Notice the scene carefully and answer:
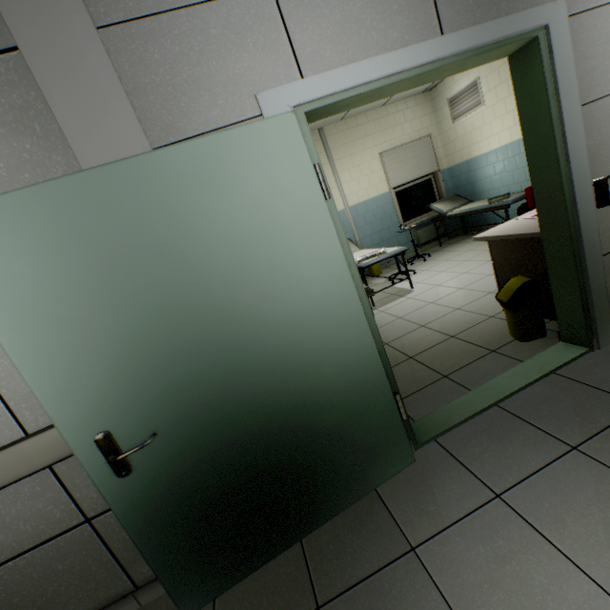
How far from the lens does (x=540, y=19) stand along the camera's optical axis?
169 cm

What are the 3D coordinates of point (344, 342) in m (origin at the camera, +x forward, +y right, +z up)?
(1.60, 0.21, -0.20)

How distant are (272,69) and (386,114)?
6344 mm

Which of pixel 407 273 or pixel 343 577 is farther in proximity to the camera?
pixel 407 273

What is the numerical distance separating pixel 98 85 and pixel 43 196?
21.3 inches

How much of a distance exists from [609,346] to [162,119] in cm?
314

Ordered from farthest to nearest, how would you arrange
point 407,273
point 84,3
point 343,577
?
point 407,273 > point 343,577 > point 84,3

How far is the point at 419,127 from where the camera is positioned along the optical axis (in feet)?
22.6

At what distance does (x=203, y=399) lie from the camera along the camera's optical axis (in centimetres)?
140

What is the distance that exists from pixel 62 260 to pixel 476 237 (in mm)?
3174

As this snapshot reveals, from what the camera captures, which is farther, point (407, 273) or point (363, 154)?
point (363, 154)

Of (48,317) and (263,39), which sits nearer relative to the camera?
(48,317)

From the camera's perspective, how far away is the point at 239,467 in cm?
149

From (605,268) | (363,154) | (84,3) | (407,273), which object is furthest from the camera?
(363,154)

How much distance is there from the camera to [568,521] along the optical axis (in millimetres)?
1314

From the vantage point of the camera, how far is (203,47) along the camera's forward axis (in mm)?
1354

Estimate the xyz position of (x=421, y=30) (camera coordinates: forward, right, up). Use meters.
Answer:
(1.57, 0.60, 1.42)

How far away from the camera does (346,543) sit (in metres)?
1.58

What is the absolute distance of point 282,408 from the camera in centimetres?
153

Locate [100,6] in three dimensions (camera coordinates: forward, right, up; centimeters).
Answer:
(125, -84, 122)

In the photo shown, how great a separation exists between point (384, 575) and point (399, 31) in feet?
8.59

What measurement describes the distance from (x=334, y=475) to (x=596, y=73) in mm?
2863

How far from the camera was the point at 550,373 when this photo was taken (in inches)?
84.3
